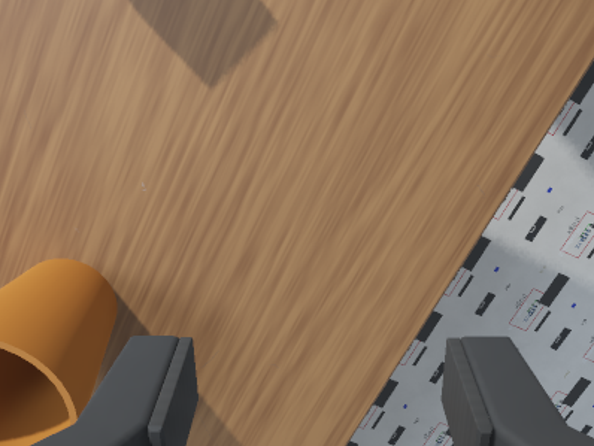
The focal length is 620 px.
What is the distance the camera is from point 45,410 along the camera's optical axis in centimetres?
30.0

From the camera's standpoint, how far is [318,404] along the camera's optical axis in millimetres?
361

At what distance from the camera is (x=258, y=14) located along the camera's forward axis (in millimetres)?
283

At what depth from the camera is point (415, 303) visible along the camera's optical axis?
1.102 feet

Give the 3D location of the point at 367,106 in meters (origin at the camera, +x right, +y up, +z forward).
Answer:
(0.034, 0.056, 0.297)

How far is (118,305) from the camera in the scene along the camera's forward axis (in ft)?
1.113

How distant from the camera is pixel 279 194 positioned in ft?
1.031

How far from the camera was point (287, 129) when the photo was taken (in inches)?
11.88

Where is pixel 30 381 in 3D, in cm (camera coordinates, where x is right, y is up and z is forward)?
(-13.6, -8.1, 31.6)

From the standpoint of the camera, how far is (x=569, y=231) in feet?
3.357

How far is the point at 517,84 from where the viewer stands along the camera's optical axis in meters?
0.292
